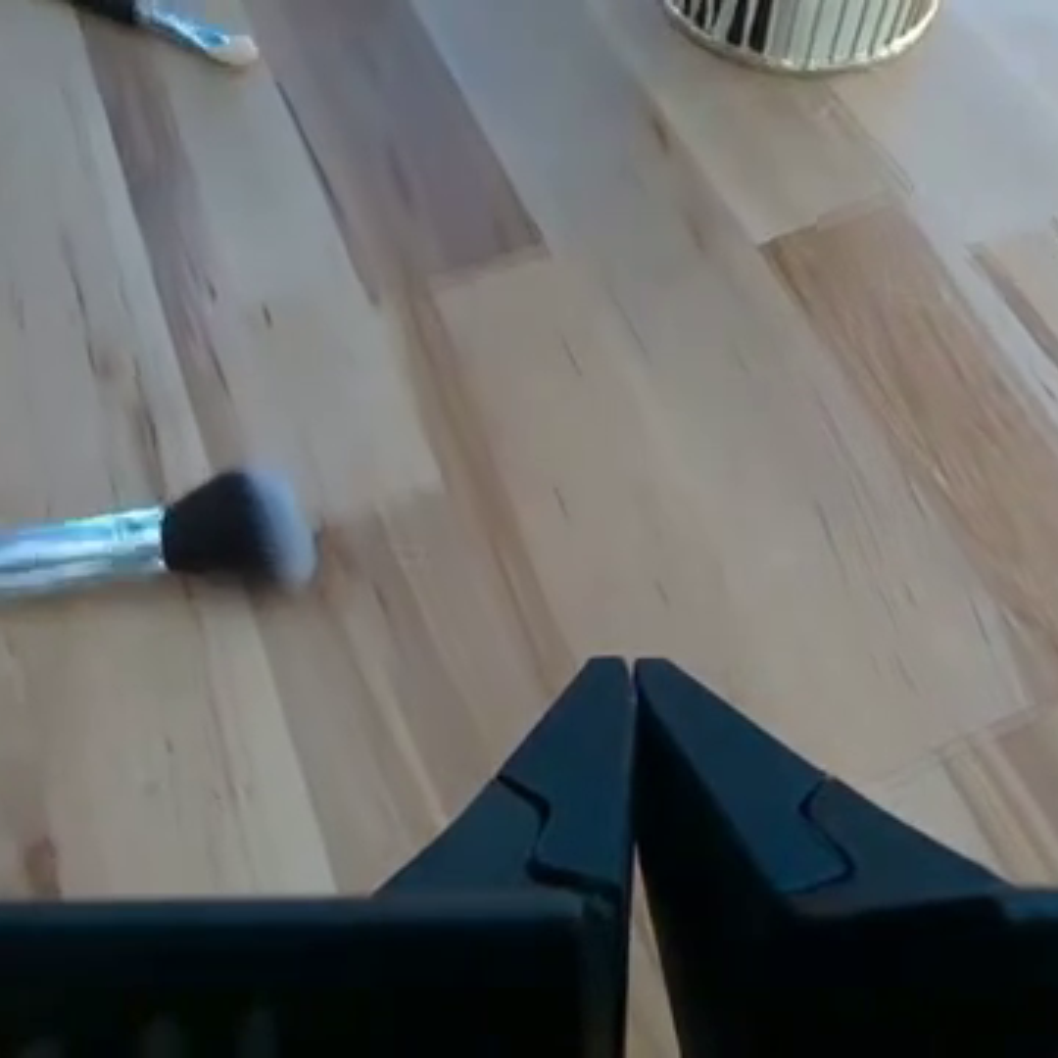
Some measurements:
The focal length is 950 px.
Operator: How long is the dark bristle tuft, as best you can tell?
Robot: about 1.1 inches
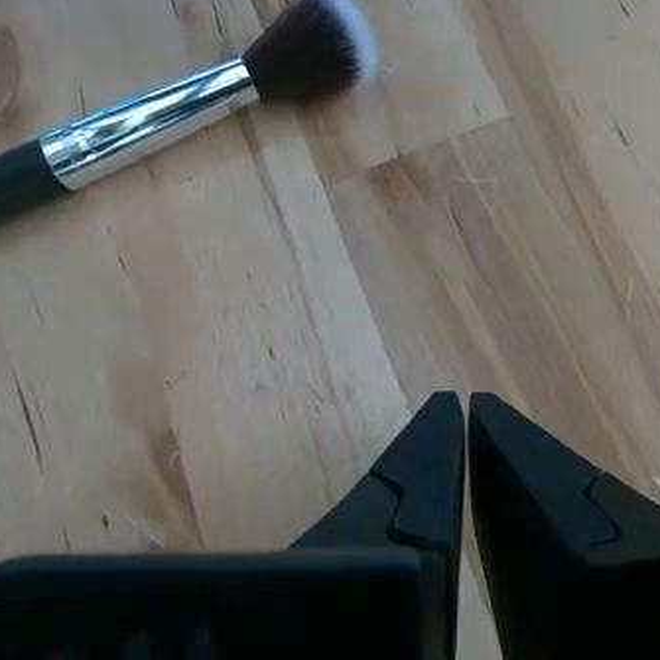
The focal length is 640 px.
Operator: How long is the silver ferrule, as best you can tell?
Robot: about 1.8 inches
